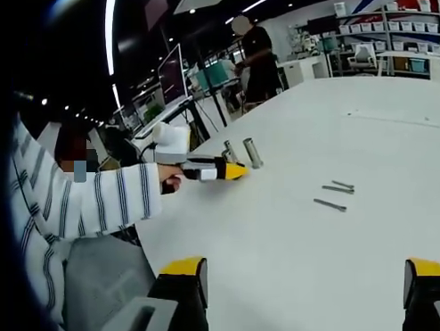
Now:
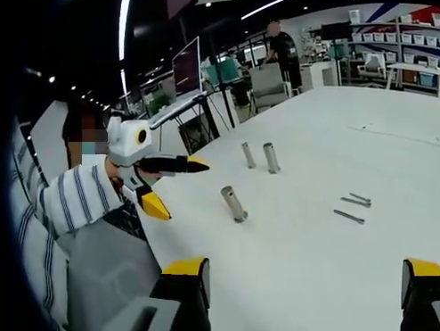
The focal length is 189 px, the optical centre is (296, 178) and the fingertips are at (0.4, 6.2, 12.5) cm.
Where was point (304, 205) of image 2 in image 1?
[285, 197]
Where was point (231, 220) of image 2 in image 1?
[217, 218]
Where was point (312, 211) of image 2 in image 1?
[294, 202]
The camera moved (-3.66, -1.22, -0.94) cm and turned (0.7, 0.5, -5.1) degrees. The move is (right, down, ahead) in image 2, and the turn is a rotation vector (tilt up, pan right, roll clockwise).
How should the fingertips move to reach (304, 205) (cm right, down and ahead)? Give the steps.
Same point in image 1: (285, 197)
Lens distortion: small
With the camera's turn undone = (285, 197) rotated by (-0.7, -0.5, 5.1) degrees = (282, 198)
Shift in x = 282 - 304 = -22 px
Pixels from centre = 282 - 296 = -14 px
Depth = (focal length × move right - pixels from centre × move ahead) / shift = (189 × (-3.66) - (-14) × (-0.94)) / (-22) = (-691.74 - 13.16) / (-22) = -704.9 / (-22) = 32.0 cm
Right of the camera = (x - centre x) × depth / focal length = (304 - 296) × 32.0 / 189 = 1.4 cm
Down from the camera = (y - centre y) × depth / focal length = (205 - 178) × 32.0 / 189 = 4.6 cm
From the fingertips = (right, down, depth) - fingertips = (1.4, 4.6, 32.0) - (0.4, 6.2, 12.5) = (1.0, -1.6, 19.5) cm
Is that point where the fingertips would close? no
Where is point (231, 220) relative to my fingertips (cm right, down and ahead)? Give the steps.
Same point in image 1: (217, 218)
Lens distortion: too large to triangulate
Estimated depth ≈ 31.4 cm
Right of the camera ≈ -11.5 cm
Down from the camera ≈ 7.5 cm
From the fingertips = (right, down, depth) - fingertips = (-11.5, 7.5, 31.4) - (0.4, 6.2, 12.5) = (-11.9, 1.3, 18.9) cm
Is that point where the fingertips would close? no
